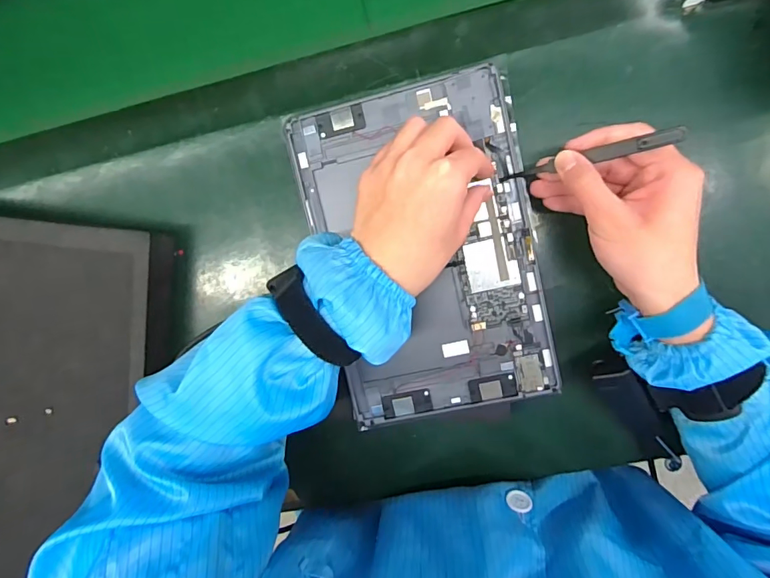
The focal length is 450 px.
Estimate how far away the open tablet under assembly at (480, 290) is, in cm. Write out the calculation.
Opposite edges: (390, 91), (467, 407)
Real span across the view ≈ 25.7 cm
Apparent span = √((467 - 390)² + (407 - 91)²) = 325 px
Distance from the camera = focal length · real span / apparent span = 450 · 25.7 / 325 = 35.6 cm
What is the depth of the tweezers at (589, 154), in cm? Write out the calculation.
Opposite edges: (498, 179), (687, 132)
Real span across the view ≈ 13.2 cm
Apparent span = √((687 - 498)² + (179 - 132)²) = 195 px
Distance from the camera = focal length · real span / apparent span = 450 · 13.2 / 195 = 30.5 cm
